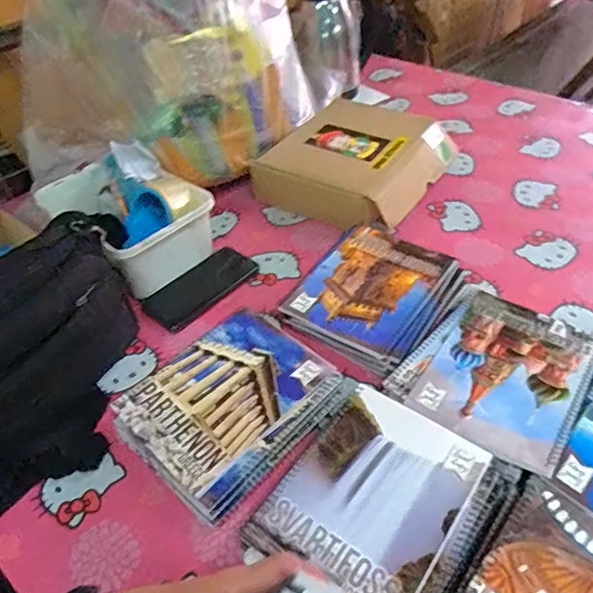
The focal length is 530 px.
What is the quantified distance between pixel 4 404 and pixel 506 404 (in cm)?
50.5

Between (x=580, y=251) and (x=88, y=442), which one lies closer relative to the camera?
(x=88, y=442)

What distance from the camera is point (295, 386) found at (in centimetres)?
56.8

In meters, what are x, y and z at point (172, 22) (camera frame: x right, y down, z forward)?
(-0.185, -0.408, 0.783)

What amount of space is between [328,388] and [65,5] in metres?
0.709

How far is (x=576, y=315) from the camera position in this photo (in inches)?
26.20

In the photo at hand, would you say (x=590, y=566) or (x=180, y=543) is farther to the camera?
(x=180, y=543)

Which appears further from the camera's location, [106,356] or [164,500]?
[106,356]

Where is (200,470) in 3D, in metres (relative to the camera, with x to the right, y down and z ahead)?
(-0.093, 0.168, 0.508)

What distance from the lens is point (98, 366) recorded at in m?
0.591

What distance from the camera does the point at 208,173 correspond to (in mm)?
863

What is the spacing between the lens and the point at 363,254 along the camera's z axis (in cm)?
71.4

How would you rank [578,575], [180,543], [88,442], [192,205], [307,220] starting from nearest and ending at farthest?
[578,575]
[180,543]
[88,442]
[192,205]
[307,220]

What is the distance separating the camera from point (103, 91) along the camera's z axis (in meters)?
0.844

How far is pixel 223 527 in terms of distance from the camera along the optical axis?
50.7 cm

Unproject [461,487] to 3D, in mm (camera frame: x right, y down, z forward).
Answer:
(150, 174, 478)

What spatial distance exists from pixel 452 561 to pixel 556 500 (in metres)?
0.110

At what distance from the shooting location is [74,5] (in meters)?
0.798

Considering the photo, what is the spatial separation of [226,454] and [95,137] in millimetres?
535

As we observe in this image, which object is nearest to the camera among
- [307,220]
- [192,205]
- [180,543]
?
[180,543]

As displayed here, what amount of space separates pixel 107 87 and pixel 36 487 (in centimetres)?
61.1

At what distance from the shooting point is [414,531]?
451mm

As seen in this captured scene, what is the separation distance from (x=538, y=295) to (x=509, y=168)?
31.4cm
